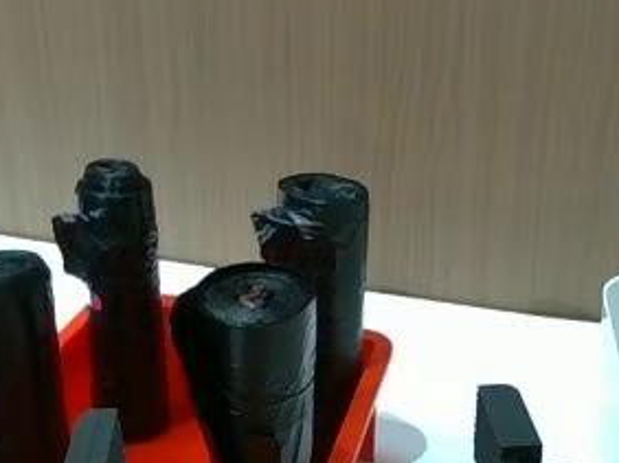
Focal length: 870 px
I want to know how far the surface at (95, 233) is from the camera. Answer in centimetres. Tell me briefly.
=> Somewhere near 44.0 cm.
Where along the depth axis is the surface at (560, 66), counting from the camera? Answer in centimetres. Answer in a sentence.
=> It's about 54.8 cm away.
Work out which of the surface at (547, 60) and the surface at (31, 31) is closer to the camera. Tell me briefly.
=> The surface at (547, 60), I think.
